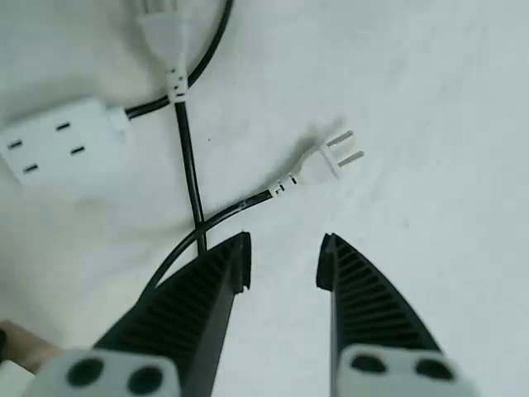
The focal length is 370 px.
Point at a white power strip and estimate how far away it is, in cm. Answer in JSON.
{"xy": [64, 144], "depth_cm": 18.2}
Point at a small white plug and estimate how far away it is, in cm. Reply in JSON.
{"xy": [322, 163], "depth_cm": 20.7}
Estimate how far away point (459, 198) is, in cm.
22.6
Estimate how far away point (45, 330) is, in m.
0.213
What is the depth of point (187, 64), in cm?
18.2
